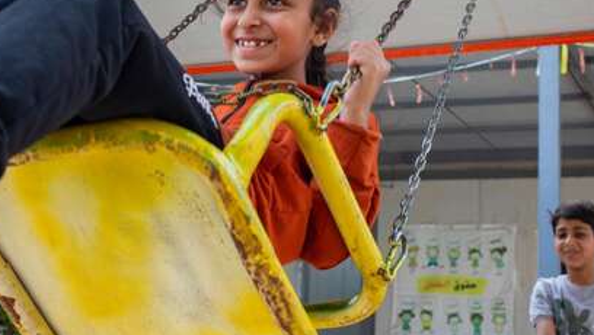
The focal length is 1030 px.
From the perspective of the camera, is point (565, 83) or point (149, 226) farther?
point (565, 83)

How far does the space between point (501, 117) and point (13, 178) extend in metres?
8.22

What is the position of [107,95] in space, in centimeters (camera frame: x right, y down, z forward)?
(-24, -9, 131)

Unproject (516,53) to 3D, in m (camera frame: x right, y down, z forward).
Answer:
(1.46, -0.76, 6.89)

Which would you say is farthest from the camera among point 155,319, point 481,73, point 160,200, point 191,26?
point 481,73

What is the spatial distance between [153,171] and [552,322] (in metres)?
2.29

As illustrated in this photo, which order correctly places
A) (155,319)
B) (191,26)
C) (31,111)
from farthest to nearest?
(191,26), (155,319), (31,111)

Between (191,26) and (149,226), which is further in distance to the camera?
(191,26)

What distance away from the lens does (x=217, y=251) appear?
1425 millimetres

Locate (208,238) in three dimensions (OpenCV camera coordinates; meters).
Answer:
(-0.12, 0.10, 1.41)

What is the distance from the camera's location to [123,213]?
57.6 inches

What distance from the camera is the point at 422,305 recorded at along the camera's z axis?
33.0ft

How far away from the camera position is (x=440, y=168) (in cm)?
1085

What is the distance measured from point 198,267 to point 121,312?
0.24m

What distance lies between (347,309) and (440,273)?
8333 millimetres

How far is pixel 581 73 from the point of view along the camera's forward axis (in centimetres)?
775

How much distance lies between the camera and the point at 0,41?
3.58ft

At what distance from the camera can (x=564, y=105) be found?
880 cm

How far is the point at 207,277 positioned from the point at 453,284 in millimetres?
8598

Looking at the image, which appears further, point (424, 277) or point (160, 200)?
point (424, 277)

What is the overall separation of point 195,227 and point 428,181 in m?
9.21

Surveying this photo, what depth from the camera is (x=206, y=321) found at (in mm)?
1615

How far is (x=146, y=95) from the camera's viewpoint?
4.39 ft
